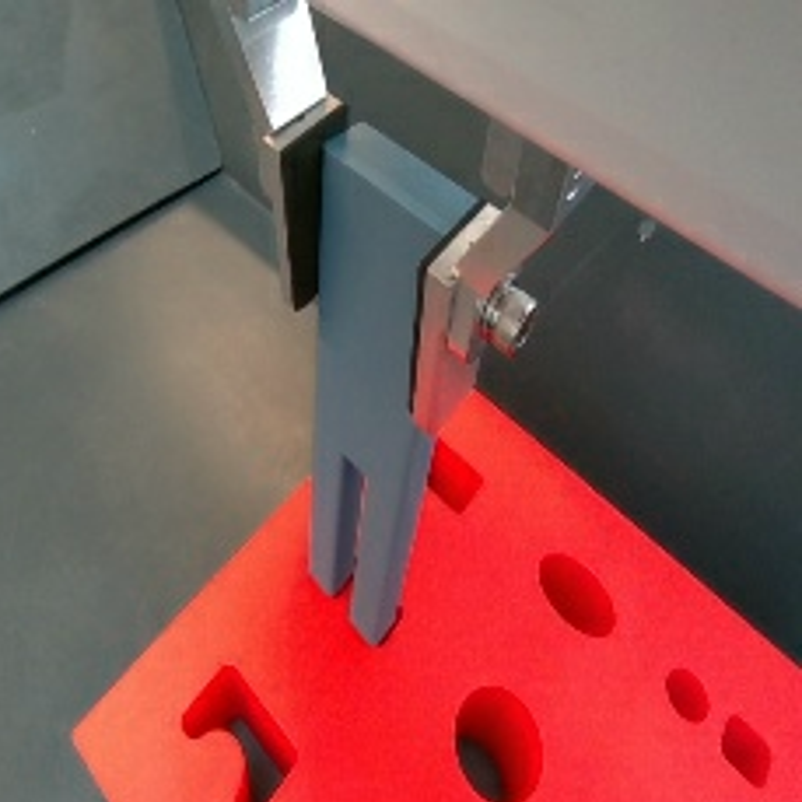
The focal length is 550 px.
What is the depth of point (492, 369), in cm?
36.0
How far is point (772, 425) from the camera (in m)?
0.269
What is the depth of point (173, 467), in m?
0.325
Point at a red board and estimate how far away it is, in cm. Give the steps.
Location: (639, 737)
Edge pixels: (152, 646), (768, 646)
Size in pixels = 768 − 152 = 616 px
Actual size ≈ 27.1 cm
Depth = focal length × actual size ÷ size in pixels = 550 × 27.1 ÷ 616 = 24.2 cm
